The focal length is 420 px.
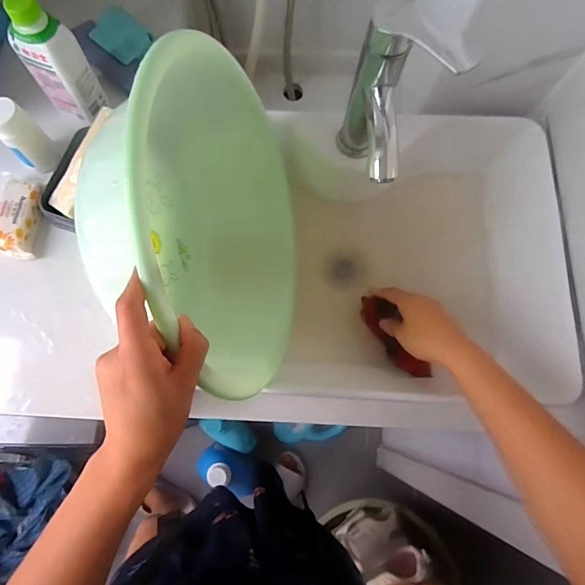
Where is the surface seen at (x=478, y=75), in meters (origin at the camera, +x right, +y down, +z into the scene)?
(0.237, -0.281, 0.559)

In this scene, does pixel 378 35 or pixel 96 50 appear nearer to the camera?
pixel 378 35

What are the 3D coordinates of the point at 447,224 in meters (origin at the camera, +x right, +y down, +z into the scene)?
(0.205, -0.091, 0.580)

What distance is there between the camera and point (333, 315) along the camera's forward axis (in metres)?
0.616

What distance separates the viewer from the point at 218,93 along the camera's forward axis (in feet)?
1.503

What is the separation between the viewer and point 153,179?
461 mm

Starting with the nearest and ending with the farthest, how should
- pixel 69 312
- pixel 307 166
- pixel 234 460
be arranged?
pixel 69 312 < pixel 307 166 < pixel 234 460

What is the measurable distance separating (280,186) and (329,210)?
86 millimetres

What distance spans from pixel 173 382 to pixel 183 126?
308mm

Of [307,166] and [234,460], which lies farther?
[234,460]

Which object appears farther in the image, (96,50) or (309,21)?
(309,21)

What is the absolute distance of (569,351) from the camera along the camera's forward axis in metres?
0.497

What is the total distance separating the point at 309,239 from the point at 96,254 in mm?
319

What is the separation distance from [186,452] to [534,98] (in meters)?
1.112

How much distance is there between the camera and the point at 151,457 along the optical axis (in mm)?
286

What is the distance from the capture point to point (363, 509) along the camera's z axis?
42.76 inches

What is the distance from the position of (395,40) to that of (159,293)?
0.306 metres

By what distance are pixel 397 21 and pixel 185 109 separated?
22.8 cm

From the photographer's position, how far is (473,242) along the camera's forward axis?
0.583m

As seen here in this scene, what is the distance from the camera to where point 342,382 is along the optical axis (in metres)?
0.607

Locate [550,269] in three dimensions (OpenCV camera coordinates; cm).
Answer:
(30.5, -2.8, 52.8)

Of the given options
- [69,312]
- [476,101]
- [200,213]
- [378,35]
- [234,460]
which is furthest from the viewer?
[234,460]

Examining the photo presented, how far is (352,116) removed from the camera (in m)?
0.497
